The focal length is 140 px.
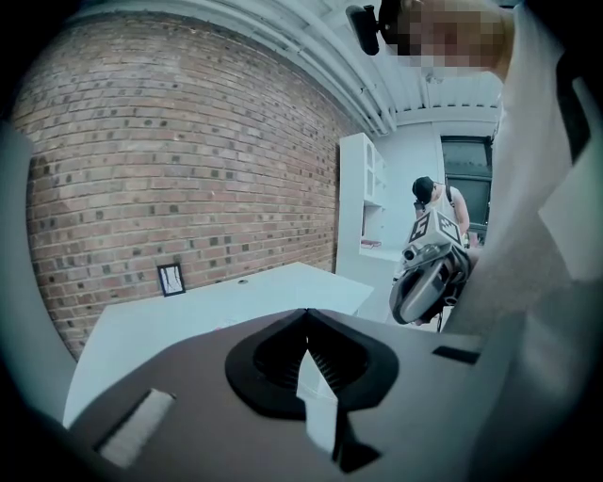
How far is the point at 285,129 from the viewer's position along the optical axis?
88.8 cm

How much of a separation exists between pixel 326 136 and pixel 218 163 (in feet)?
3.551

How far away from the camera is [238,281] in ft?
2.429

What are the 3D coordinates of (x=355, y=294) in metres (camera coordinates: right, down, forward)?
(0.252, 0.273, 0.647)

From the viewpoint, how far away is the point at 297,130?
3.153 feet

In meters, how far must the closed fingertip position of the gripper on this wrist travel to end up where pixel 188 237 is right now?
0.744

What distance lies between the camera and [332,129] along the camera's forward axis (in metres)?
1.271

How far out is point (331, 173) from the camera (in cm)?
134.1

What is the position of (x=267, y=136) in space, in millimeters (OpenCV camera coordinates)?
(-242, -666, 801)

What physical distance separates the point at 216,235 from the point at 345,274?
3.992 feet

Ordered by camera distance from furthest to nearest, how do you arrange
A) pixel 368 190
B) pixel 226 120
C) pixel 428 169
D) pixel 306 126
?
pixel 428 169 > pixel 368 190 > pixel 306 126 > pixel 226 120

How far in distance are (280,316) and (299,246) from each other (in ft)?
3.428

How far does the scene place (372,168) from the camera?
1310 millimetres

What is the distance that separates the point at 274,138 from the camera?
84.3 centimetres

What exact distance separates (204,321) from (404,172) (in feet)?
8.894

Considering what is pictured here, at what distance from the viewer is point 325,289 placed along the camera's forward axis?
70.2cm

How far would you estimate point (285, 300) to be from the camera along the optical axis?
596 mm

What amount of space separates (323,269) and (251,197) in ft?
3.250

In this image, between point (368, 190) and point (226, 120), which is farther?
point (368, 190)

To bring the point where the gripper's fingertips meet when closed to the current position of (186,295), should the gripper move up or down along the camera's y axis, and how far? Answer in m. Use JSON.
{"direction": "down", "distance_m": 0.220}

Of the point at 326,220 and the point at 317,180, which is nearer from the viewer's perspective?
the point at 317,180

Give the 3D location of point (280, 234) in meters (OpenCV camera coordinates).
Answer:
(-0.168, -0.025, 0.994)

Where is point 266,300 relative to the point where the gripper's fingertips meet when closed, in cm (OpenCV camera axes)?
(-17.4, 22.1, 47.5)

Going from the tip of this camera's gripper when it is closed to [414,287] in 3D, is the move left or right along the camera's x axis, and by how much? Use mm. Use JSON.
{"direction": "right", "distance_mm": 144}

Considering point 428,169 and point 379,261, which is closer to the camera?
point 379,261

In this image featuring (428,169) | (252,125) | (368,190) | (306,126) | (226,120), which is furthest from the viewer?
(428,169)

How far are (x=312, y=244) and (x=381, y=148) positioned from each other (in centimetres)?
211.8
